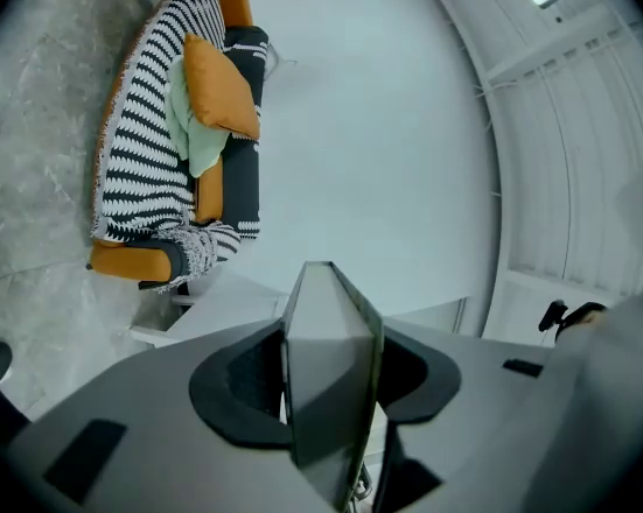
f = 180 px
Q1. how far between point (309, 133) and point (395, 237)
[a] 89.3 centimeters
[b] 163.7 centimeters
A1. a

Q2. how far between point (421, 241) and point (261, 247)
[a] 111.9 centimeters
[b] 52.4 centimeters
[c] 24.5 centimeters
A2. a

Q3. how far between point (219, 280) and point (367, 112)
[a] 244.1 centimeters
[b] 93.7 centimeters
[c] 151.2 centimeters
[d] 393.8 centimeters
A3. c

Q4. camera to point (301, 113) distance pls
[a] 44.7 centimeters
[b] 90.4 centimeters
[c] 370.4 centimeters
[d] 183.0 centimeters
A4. b

